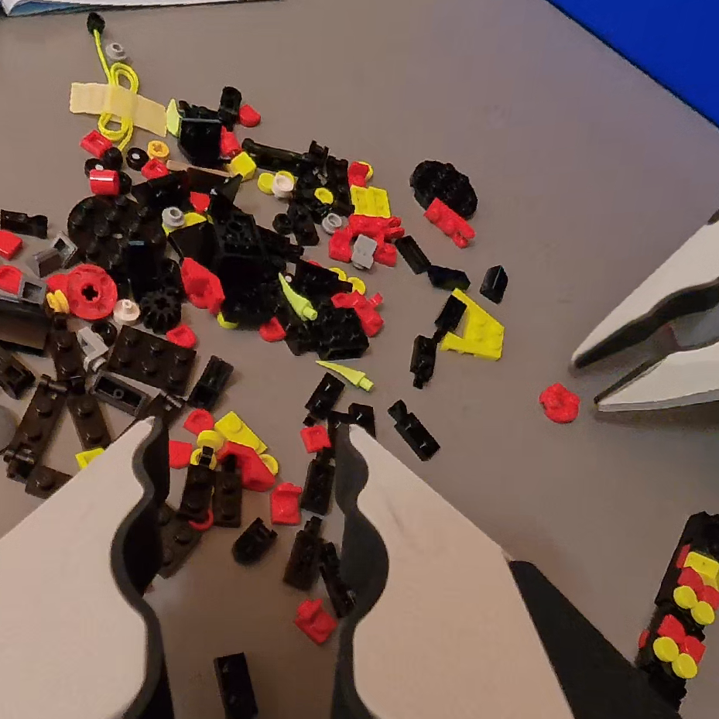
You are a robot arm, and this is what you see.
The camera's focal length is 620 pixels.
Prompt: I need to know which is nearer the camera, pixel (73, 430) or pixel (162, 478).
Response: pixel (162, 478)

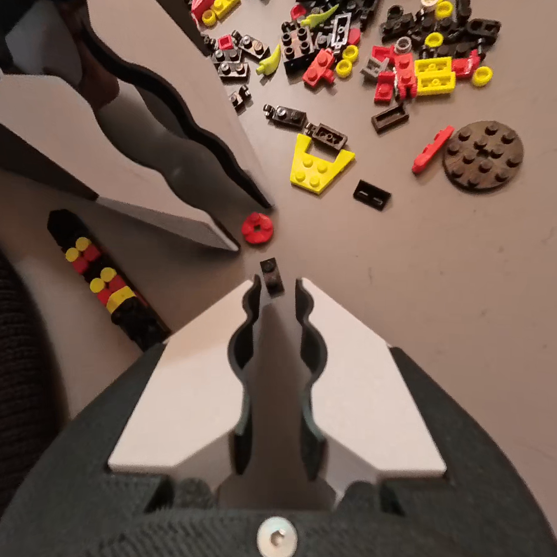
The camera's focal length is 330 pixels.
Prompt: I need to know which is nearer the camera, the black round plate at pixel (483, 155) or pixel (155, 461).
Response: pixel (155, 461)

